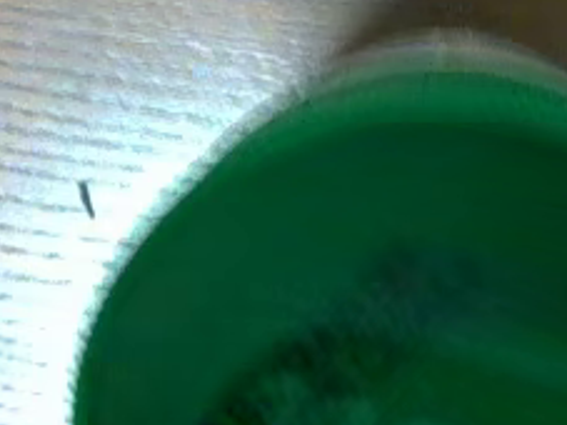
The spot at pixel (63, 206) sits 6.4 in from the camera.
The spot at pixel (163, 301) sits 2.7 in from the camera.
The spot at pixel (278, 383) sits 2.7 in from the camera.
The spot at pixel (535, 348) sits 2.6 in from the camera.
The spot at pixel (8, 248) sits 6.5 in from the camera.
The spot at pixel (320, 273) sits 2.6 in from the camera.
